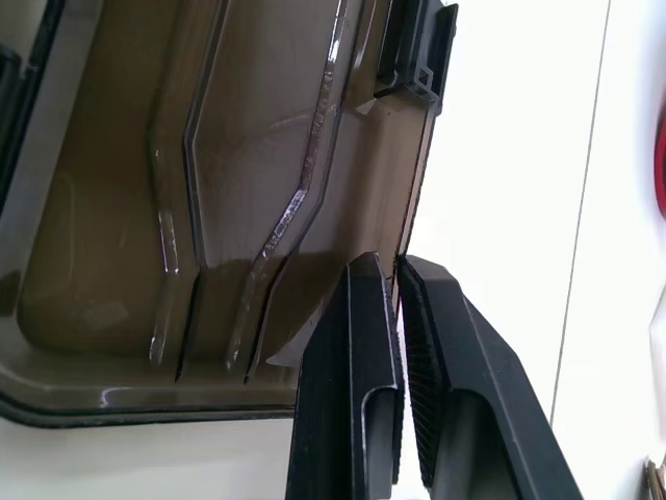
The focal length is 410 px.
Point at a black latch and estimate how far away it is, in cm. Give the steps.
Pixel: (419, 33)
Endpoints: (383, 44), (449, 56)
Apparent span = √((449 - 383)² + (56 - 44)²) = 67 px
True span ≈ 1.8 cm
Depth = focal length × true span / apparent span = 410 × 1.8 / 67 = 11.0 cm
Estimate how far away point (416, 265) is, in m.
0.086
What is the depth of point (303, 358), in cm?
6.5
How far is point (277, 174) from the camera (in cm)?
9.1
